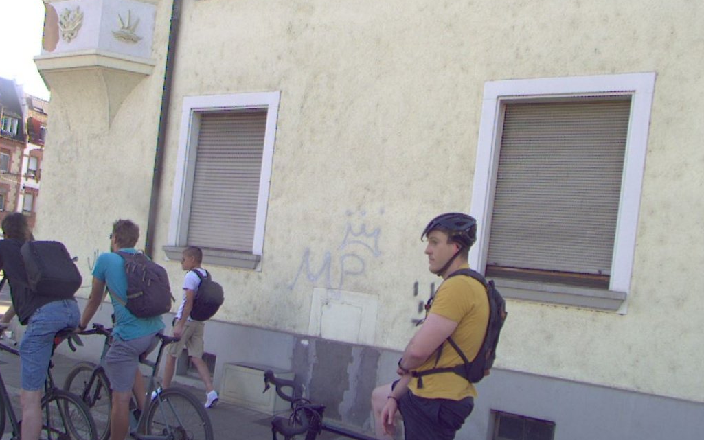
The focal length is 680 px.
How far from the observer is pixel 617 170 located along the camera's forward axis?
259 inches

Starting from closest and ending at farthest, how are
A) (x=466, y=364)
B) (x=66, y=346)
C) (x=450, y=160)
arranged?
(x=466, y=364), (x=66, y=346), (x=450, y=160)

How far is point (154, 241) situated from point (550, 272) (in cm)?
502

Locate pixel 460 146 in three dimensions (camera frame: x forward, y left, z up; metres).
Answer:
(7.12, -1.09, 0.71)

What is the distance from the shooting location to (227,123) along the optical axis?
28.8 ft

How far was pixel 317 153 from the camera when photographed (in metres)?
7.90

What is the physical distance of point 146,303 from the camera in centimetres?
479

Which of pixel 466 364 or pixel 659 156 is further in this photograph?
pixel 659 156

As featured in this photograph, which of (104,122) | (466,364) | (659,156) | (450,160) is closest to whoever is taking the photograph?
(466,364)

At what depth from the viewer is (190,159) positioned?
884cm

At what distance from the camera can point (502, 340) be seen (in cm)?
327

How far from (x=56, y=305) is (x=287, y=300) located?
3867 millimetres

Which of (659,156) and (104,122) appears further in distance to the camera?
(104,122)

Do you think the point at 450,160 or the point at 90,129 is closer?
the point at 450,160

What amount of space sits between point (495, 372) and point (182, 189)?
249 inches

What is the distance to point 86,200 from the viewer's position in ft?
31.6

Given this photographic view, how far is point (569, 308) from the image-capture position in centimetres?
644

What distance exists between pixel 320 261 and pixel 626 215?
3.16m

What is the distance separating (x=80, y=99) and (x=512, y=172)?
6.26m

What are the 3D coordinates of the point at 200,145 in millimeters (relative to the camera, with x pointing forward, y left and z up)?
(8942, 2013, 934)

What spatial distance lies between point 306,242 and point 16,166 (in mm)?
65160

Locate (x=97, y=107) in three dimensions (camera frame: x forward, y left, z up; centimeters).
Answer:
(959, 362, 154)

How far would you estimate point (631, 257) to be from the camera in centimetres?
625
